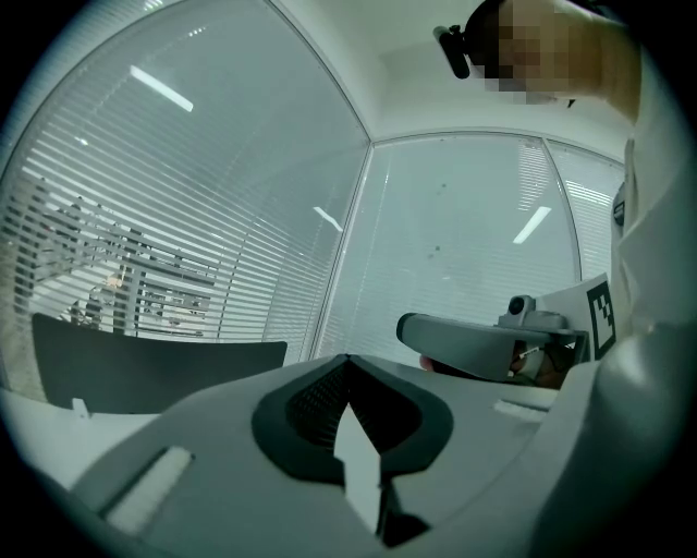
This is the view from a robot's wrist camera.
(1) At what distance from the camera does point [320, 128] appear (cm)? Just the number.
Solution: 59.5
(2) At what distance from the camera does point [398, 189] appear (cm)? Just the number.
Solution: 83.9
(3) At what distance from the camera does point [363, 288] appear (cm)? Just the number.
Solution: 79.2
